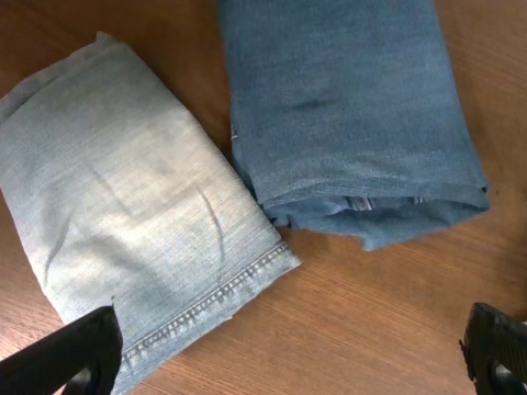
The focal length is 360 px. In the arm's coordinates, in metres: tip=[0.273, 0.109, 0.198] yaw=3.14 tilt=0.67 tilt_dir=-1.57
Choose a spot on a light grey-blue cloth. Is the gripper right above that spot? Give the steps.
Light grey-blue cloth: at (149, 237)
Going straight down, the gripper lands at: (294, 290)
Error right in the picture ≈ -0.109 m
Error up in the picture ≈ 0.039 m
Picture right, in the arm's axes = (cos(yaw), sin(yaw)) = (cos(3.14), sin(3.14)) = (-1.000, 0.002)
Picture up, in the arm's axes = (-sin(yaw), cos(yaw)) = (-0.002, -1.000)
Move = error right × picture right + error up × picture up = -0.109 × (-1.000, 0.002) + 0.039 × (-0.002, -1.000) = (0.109, -0.039) m
Target = tip + move = (0.273, 0.109) + (0.109, -0.039) = (0.382, 0.070) m
Distance to move = √(0.109² + (-0.039)²) = 0.116 m
Lined up (within 0.02 m)? 0.116 ≥ 0.02, so no
